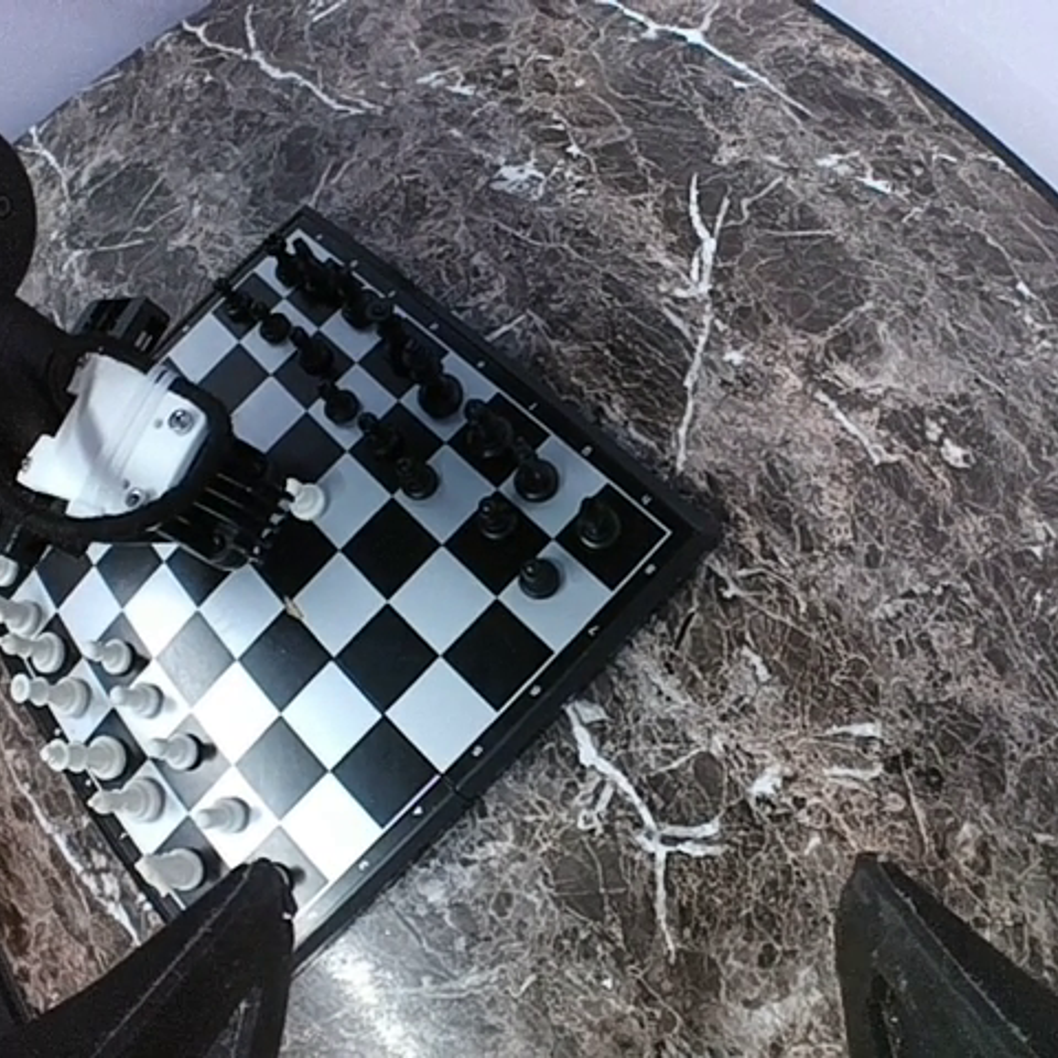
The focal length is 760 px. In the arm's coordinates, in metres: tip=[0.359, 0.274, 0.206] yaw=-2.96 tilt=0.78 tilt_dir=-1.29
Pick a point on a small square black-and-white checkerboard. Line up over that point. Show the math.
Small square black-and-white checkerboard: pixel (364, 673)
Spot straight below the gripper: (613, 827)
Gap right in the picture ≈ -0.097 m
Gap up in the picture ≈ 0.059 m
Picture right, in the arm's axes = (cos(yaw), sin(yaw)) = (cos(-2.96), sin(-2.96)) = (-0.984, -0.181)
Picture up, in the arm's axes = (-sin(yaw), cos(yaw)) = (0.181, -0.984)
Move = gap right × picture right + gap up × picture up = -0.097 × (-0.984, -0.181) + 0.059 × (0.181, -0.984) = (0.106, -0.040) m
Target = tip + move = (0.359, 0.274) + (0.106, -0.040) = (0.465, 0.234) m
Distance to move = √(0.106² + (-0.040)²) = 0.113 m
Lined up already (within 0.02 m)? 0.113 ≥ 0.02, so no
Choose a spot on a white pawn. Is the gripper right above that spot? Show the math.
White pawn: pixel (137, 799)
Spot straight below the gripper: (613, 827)
Gap right in the picture ≈ -0.198 m
Gap up in the picture ≈ 0.000 m
Picture right, in the arm's axes = (cos(yaw), sin(yaw)) = (cos(-2.96), sin(-2.96)) = (-0.984, -0.181)
Picture up, in the arm's axes = (-sin(yaw), cos(yaw)) = (0.181, -0.984)
Move = gap right × picture right + gap up × picture up = -0.198 × (-0.984, -0.181) + 0.000 × (0.181, -0.984) = (0.195, 0.036) m
Target = tip + move = (0.359, 0.274) + (0.195, 0.036) = (0.554, 0.310) m
Distance to move = √(0.195² + 0.036²) = 0.198 m
Lined up (within 0.02 m)? 0.198 ≥ 0.02, so no
